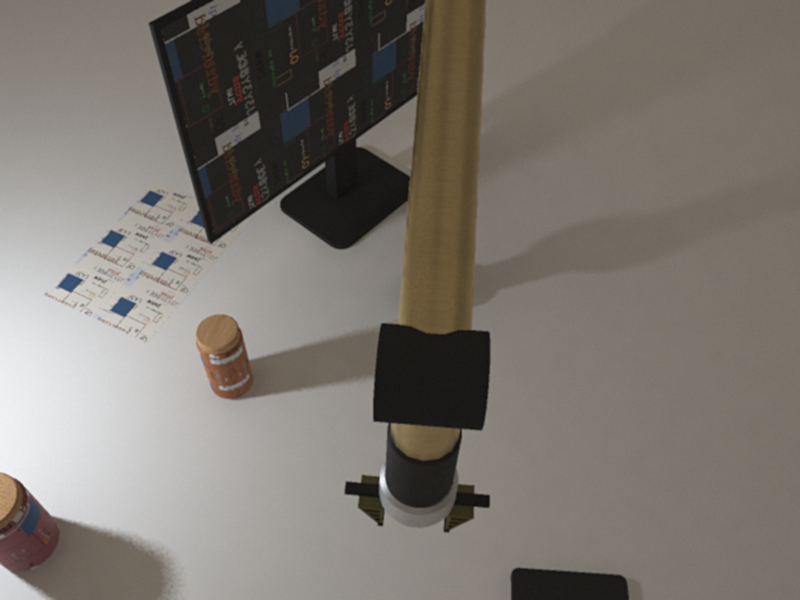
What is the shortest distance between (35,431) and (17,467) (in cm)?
5.7

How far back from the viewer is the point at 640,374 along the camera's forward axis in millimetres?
1197

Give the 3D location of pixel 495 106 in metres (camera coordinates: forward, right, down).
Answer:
(1.580, 0.196, -0.398)

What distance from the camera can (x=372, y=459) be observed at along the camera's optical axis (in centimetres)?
110.2

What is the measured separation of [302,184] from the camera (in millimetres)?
1420

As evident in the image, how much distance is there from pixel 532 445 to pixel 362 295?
0.37 meters

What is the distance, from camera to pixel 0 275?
1.29 m

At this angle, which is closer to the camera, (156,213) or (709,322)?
(709,322)

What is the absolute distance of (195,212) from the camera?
1.39 m

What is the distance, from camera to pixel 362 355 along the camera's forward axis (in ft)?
3.96

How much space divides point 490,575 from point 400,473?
1.684ft

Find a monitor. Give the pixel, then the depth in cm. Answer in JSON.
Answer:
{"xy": [290, 106], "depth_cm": 113.5}

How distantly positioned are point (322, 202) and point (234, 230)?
165 mm

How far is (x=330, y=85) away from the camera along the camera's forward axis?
1.18m

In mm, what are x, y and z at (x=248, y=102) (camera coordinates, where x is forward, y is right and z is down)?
(1061, -209, -272)

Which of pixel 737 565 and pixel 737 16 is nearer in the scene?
pixel 737 565

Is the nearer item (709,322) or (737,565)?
(737,565)

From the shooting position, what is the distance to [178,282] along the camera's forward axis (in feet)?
4.23
